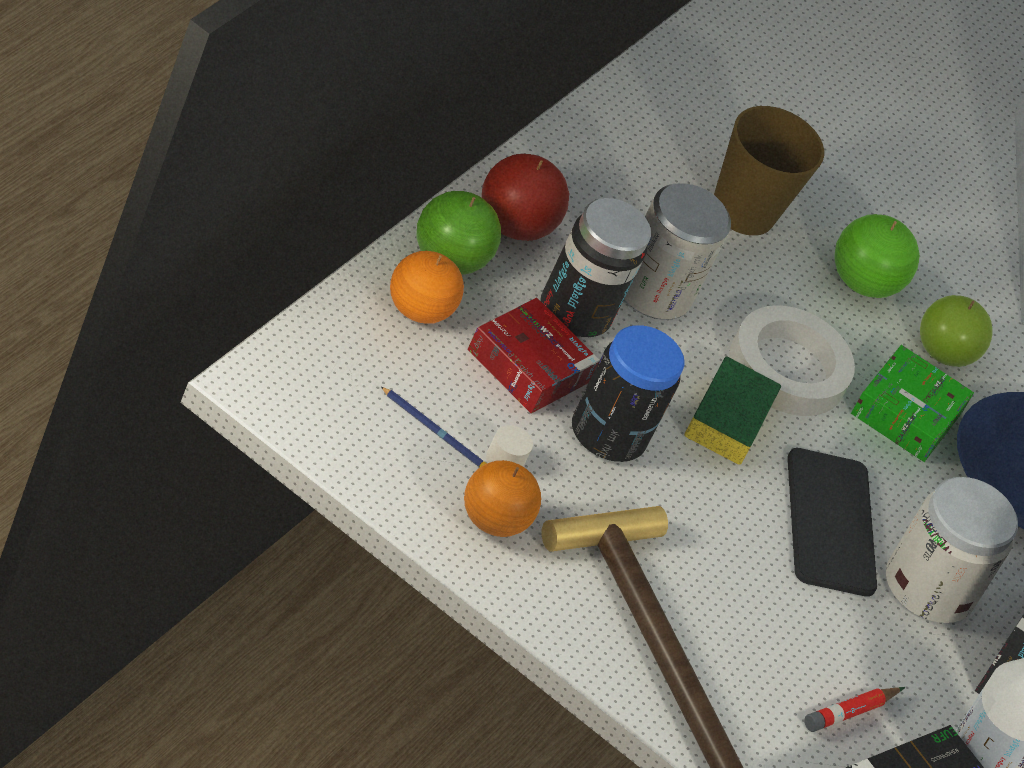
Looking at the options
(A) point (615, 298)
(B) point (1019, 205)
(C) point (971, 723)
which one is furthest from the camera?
(B) point (1019, 205)

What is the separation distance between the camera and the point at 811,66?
12.924 feet

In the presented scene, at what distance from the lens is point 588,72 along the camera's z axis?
4.16 meters

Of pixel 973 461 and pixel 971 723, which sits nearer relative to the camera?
pixel 971 723

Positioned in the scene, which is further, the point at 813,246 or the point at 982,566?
the point at 813,246

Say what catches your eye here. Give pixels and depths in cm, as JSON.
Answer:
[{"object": "marker", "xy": [849, 708], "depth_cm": 336.0}, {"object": "hammer", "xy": [647, 612], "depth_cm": 334.8}]

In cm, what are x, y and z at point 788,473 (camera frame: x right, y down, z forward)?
(24.5, 7.9, 354.4)

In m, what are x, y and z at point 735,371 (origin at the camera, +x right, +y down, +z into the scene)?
(0.200, -0.011, 3.566)

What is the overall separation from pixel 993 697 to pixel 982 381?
52.3 cm

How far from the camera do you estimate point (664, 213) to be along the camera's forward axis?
3.56m

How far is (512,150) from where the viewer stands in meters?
3.72

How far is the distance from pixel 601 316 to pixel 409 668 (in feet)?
2.69

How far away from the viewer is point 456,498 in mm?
3399

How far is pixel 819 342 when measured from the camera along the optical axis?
3.65m

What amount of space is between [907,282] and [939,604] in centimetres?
38.2

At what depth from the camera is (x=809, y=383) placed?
3597mm

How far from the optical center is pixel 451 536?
11.049ft

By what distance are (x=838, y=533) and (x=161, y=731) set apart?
91.1 centimetres
